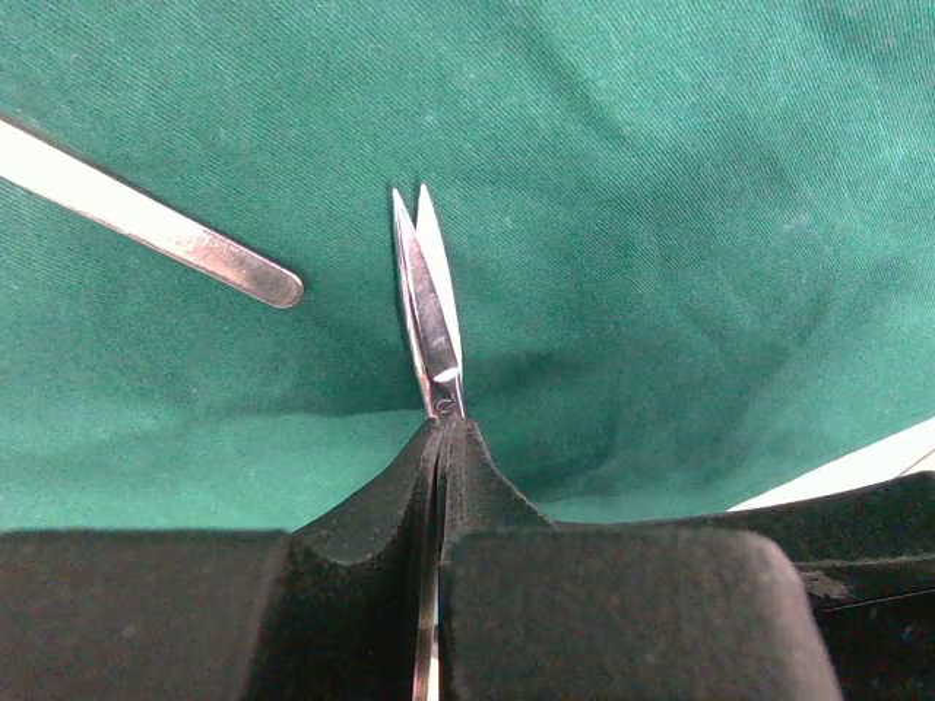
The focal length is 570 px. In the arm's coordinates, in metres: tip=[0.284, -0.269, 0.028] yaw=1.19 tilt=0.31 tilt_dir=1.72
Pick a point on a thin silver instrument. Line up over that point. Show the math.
Thin silver instrument: at (34, 164)
Going straight down, the gripper lands at: (438, 408)
Error right in the picture ≈ -0.065 m
Error up in the picture ≈ 0.075 m
Picture right, in the arm's axes = (cos(yaw), sin(yaw)) = (cos(1.19), sin(1.19)) = (0.372, 0.928)
Picture up, in the arm's axes = (-sin(yaw), cos(yaw)) = (-0.928, 0.372)
Move = error right * picture right + error up * picture up = -0.065 * (0.372, 0.928) + 0.075 * (-0.928, 0.372) = (-0.094, -0.032) m
New position = tip + move = (0.284, -0.269) + (-0.094, -0.032) = (0.190, -0.301) m
Length of the move = sqrt((-0.094)^2 + (-0.032)^2) = 0.099 m
Lined up to begin with (within 0.02 m)? 0.099 >= 0.02, so no
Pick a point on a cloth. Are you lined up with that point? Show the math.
Cloth: at (682, 190)
Going straight down, the gripper lands at: (438, 408)
Error right in the picture ≈ 0.059 m
Error up in the picture ≈ 0.055 m
Picture right, in the arm's axes = (cos(yaw), sin(yaw)) = (cos(1.19), sin(1.19)) = (0.372, 0.928)
Picture up, in the arm's axes = (-sin(yaw), cos(yaw)) = (-0.928, 0.372)
Move = error right * picture right + error up * picture up = 0.059 * (0.372, 0.928) + 0.055 * (-0.928, 0.372) = (-0.029, 0.075) m
New position = tip + move = (0.284, -0.269) + (-0.029, 0.075) = (0.255, -0.194) m
Length of the move = sqrt((-0.029)^2 + 0.075^2) = 0.080 m
Lined up (within 0.02 m)? 0.080 >= 0.02, so no
